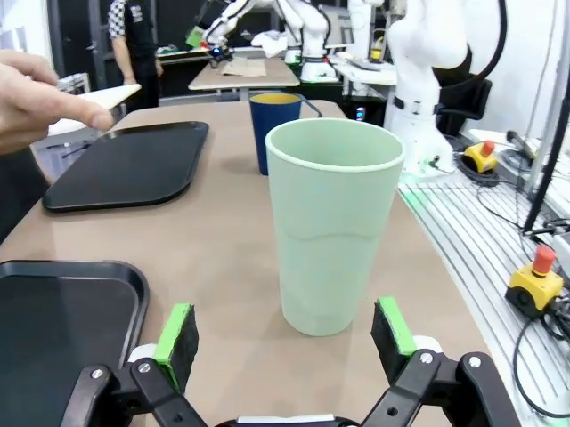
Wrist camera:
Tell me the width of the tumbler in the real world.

0.072 m

